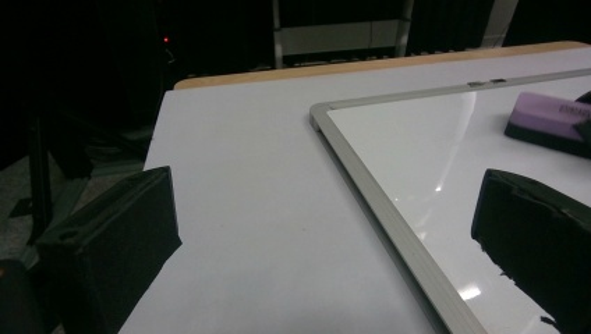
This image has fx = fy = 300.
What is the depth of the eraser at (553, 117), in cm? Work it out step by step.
Physical size ~ 4.6 cm
Opposite edges: (547, 146), (559, 97)
Apparent size = sqrt((559 - 547)**2 + (146 - 97)**2) = 50 px
Depth = focal length * physical size / apparent size = 300 * 4.6 / 50 = 27.6 cm
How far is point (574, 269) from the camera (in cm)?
6.2
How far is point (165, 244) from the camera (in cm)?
8.0
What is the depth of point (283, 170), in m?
0.265
